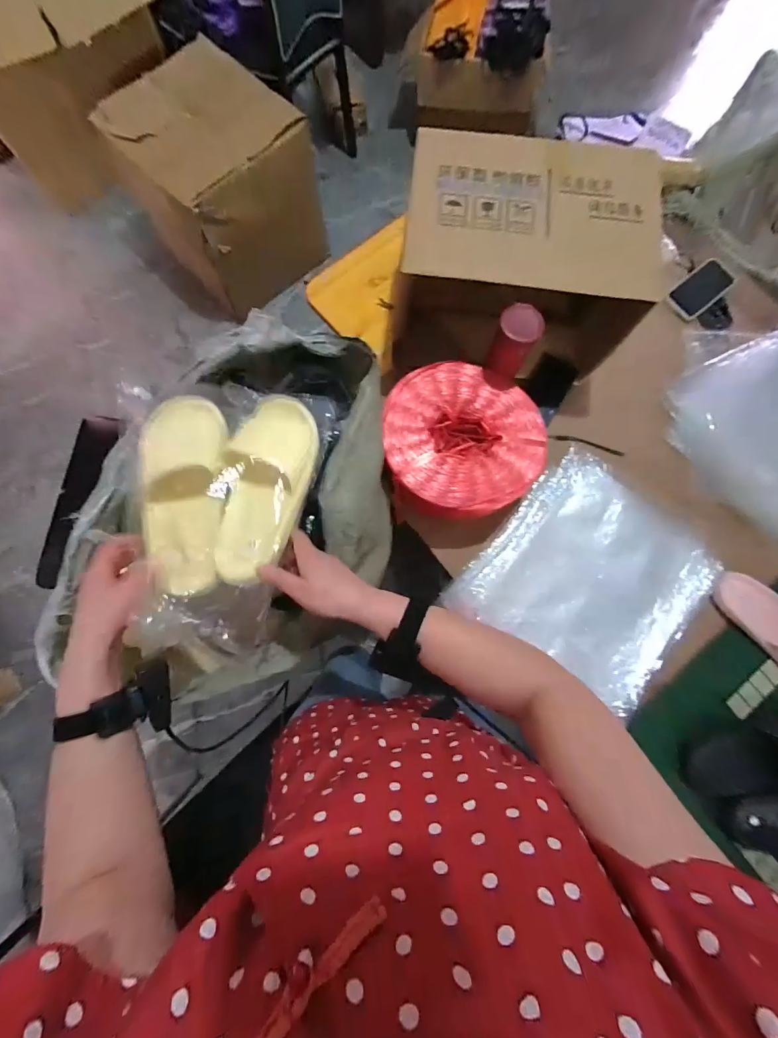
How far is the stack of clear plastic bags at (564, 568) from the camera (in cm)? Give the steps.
Opposite edges: (505, 523), (681, 637)
Actual size ≈ 38.6 cm
Size in pixels = sqrt((681 - 505)^2 + (637 - 523)^2) = 210 px
Focal length ≈ 390 px
Distance = focal length * actual size / size in pixels = 390 * 38.6 / 210 = 71.7 cm
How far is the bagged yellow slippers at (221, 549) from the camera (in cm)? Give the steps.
Opposite edges: (216, 405), (200, 668)
Actual size ≈ 33.3 cm
Size in pixels = sqrt((216 - 200)^2 + (668 - 405)^2) = 263 px
Distance = focal length * actual size / size in pixels = 390 * 33.3 / 263 = 49.4 cm
